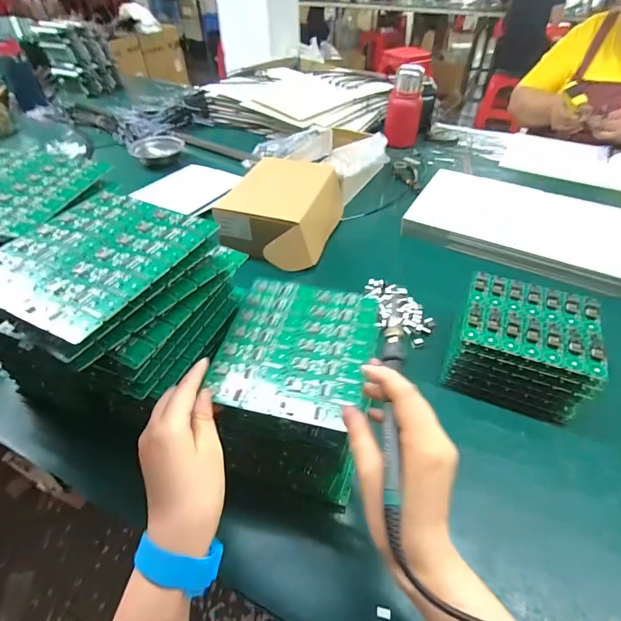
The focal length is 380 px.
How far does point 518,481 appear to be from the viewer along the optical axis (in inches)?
15.88

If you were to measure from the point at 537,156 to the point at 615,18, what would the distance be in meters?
0.46

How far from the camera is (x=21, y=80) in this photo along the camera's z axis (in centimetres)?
112.8

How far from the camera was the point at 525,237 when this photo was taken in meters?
0.66

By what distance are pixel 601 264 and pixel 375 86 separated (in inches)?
30.97

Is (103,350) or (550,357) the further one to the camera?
(550,357)

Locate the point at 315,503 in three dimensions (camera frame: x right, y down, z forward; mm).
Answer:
(5, 192, 377)

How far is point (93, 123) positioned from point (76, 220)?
0.99 metres

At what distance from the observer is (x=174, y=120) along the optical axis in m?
1.08

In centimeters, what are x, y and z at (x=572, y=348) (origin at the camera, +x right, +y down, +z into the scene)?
(29.2, 4.2, 42.1)

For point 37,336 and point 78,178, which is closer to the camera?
point 37,336

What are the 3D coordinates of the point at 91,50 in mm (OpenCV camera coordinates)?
(-732, -872, 1265)

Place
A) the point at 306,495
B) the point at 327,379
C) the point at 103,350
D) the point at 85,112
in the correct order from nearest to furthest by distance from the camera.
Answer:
the point at 103,350 < the point at 327,379 < the point at 306,495 < the point at 85,112

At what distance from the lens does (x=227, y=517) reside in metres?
0.38

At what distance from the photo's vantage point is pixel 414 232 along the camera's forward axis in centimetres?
70.8

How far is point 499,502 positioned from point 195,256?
0.38 metres

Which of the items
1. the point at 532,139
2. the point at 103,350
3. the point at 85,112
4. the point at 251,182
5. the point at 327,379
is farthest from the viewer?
the point at 85,112

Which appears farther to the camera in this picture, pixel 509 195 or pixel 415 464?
pixel 509 195

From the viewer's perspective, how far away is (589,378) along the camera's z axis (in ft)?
1.33

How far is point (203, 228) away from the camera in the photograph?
326 mm

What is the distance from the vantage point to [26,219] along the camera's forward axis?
0.34 metres

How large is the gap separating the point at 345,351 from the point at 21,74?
1.40 meters

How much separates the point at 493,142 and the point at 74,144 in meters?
1.14
